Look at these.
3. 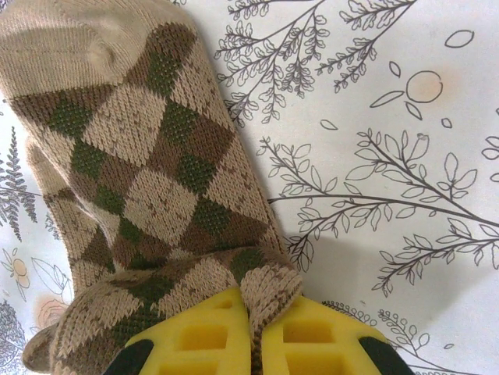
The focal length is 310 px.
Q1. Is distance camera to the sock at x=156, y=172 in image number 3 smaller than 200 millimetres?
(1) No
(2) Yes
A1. 2

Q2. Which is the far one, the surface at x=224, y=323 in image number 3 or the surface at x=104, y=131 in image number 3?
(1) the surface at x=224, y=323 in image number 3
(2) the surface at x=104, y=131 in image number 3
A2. 2

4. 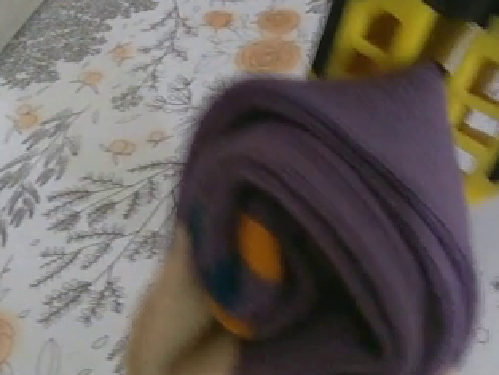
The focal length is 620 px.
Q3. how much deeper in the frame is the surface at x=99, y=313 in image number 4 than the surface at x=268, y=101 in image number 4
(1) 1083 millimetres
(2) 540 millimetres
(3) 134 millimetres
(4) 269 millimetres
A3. 3

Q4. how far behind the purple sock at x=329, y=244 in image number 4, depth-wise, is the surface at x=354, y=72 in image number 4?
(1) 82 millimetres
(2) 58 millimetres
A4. 2

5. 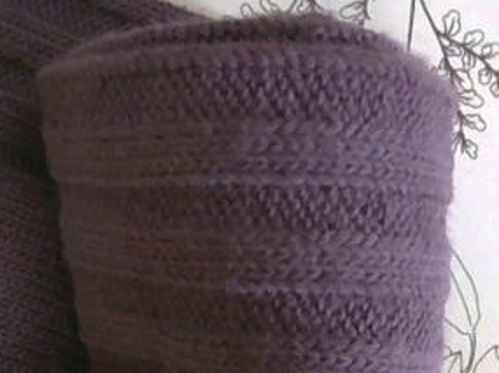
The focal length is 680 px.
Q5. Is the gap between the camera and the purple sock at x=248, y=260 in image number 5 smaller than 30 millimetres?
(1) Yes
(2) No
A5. 2

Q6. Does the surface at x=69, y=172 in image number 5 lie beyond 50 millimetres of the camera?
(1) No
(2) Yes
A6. 2

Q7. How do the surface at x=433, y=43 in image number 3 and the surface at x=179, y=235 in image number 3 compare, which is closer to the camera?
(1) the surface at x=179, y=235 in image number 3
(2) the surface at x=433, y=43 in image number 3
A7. 2

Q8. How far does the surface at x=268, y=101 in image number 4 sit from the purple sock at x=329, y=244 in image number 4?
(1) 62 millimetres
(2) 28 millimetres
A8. 2

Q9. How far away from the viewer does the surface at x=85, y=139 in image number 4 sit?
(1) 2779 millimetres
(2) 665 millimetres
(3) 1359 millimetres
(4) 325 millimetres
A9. 4

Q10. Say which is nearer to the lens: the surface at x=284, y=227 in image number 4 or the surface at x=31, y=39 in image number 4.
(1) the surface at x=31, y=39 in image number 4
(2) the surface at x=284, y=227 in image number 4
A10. 2

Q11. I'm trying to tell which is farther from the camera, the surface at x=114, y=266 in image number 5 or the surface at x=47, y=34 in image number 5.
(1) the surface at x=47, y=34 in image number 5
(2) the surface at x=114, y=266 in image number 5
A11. 1

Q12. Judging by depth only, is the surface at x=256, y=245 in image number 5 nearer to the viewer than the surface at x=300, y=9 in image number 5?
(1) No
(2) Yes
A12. 2

